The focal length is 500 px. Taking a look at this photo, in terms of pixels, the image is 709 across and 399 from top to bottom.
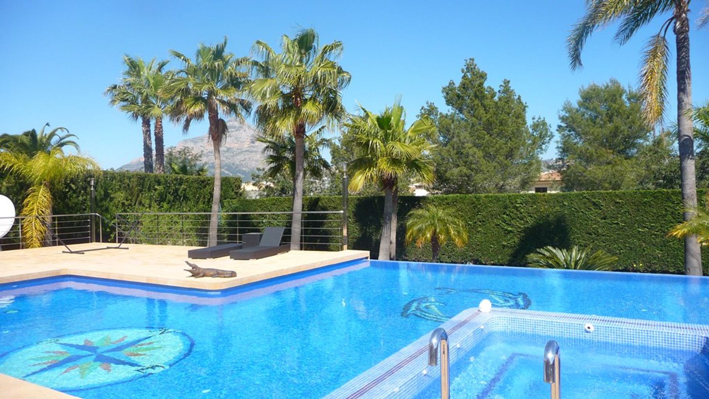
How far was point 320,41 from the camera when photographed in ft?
45.3

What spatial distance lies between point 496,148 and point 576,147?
12.9 meters

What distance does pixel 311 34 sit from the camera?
1368cm

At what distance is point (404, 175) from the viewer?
1309 cm

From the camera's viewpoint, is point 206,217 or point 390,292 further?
point 206,217

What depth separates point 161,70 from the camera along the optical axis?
2680cm

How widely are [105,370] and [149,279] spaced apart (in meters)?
4.29

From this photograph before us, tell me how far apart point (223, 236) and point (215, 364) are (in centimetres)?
1401

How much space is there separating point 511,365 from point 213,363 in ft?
10.9

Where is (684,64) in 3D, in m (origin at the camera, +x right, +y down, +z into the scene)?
(6.47, -2.65, 9.73)

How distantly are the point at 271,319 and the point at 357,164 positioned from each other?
6443 mm

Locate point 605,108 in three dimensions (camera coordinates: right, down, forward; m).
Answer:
(17.12, -6.22, 33.84)

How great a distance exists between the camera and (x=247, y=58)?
16219 mm

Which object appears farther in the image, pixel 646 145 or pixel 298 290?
pixel 646 145

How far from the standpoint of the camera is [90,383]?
4.85 meters

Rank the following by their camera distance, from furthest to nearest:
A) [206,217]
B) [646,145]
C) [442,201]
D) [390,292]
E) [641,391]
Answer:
[646,145]
[206,217]
[442,201]
[390,292]
[641,391]

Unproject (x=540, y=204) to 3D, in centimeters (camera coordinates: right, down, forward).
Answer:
(505, 13, 1343)

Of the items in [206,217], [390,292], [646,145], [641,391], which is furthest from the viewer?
[646,145]

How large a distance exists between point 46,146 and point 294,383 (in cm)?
1400

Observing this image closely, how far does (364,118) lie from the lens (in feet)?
43.4

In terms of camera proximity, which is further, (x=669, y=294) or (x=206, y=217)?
(x=206, y=217)

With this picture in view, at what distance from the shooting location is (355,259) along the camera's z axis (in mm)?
12758

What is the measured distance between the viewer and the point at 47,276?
10.2m
